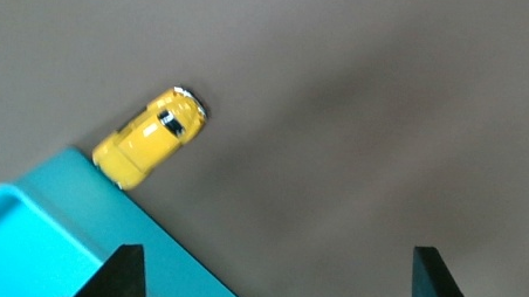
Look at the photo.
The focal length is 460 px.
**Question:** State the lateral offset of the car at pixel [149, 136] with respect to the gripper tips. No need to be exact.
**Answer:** 13 cm to the left, roughly.

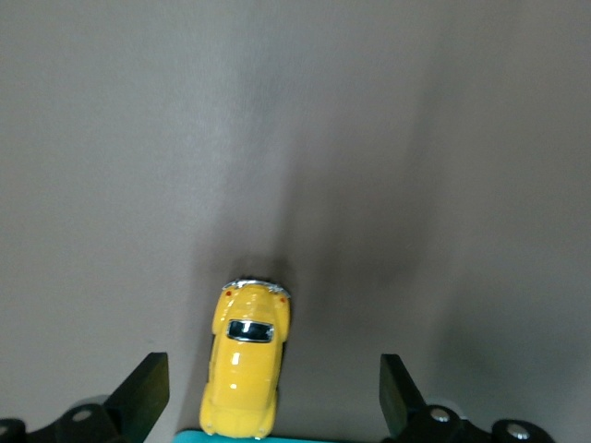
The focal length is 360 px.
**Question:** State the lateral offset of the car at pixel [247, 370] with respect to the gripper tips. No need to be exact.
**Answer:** 2 cm to the left, roughly.

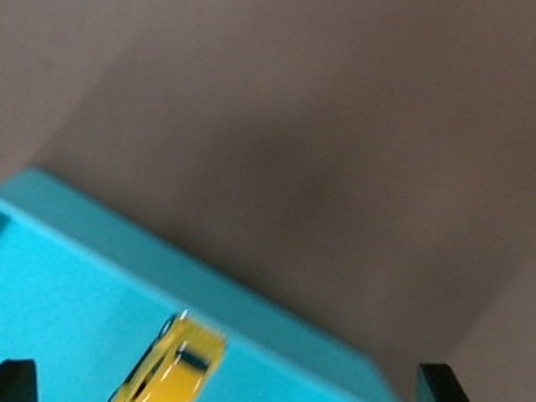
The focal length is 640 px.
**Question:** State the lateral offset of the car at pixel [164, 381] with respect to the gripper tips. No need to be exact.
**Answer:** 6 cm to the left, roughly.

